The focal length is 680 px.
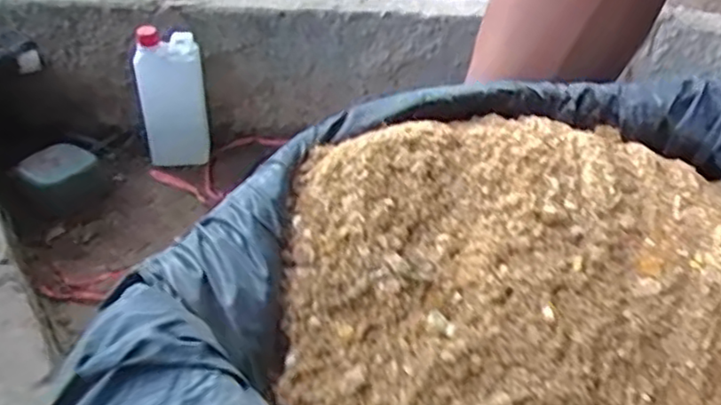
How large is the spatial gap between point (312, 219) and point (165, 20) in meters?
0.933

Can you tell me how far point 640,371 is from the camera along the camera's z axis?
215mm

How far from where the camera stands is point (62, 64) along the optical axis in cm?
114.5

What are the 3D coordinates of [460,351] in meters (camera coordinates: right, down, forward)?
(0.028, 0.042, 0.192)

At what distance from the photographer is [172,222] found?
3.399ft

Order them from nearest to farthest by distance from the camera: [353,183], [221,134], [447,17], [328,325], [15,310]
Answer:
[328,325] → [353,183] → [15,310] → [447,17] → [221,134]

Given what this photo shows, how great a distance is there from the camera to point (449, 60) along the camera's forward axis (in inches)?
41.30

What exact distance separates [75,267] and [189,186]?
0.223 metres

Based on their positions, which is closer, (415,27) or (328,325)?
(328,325)

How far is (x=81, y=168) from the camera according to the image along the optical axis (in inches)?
41.11

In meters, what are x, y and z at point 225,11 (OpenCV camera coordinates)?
(-0.210, -0.296, 1.058)

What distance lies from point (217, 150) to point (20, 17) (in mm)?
374

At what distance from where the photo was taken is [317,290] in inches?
7.83

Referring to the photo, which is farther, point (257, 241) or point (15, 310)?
point (15, 310)

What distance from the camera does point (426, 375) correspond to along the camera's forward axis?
189mm

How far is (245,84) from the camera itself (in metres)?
1.151

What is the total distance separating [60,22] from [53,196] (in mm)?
290

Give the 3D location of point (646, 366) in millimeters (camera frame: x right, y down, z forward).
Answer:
(91, 52, 217)

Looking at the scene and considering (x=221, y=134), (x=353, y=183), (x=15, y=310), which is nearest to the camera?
(x=353, y=183)

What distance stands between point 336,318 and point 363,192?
0.043 metres

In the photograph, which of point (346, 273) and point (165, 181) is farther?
point (165, 181)

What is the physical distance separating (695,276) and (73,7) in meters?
1.083

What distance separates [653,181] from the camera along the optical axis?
0.251 meters
